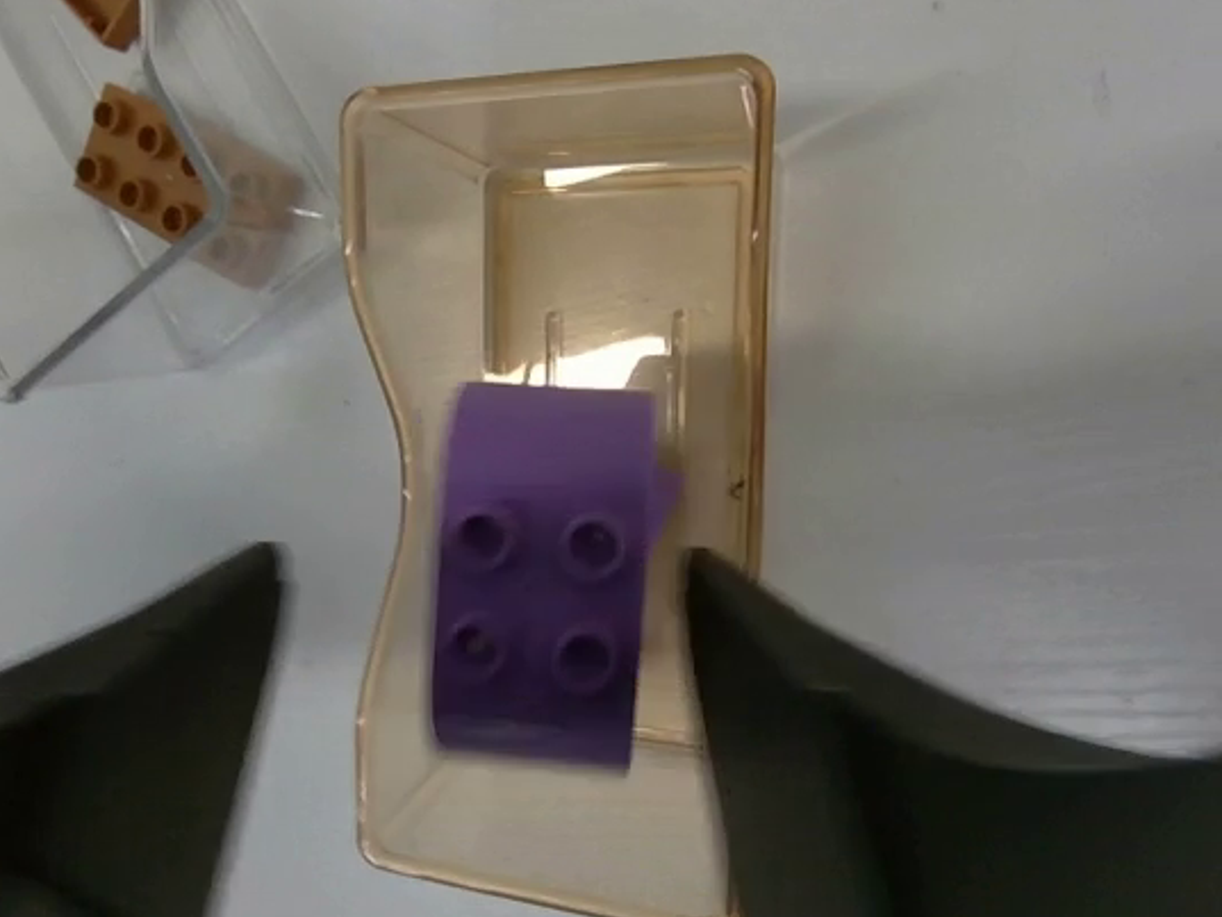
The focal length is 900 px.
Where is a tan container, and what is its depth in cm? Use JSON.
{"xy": [722, 255], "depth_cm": 21.1}
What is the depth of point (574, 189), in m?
0.22
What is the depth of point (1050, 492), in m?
0.20
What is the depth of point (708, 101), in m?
0.16
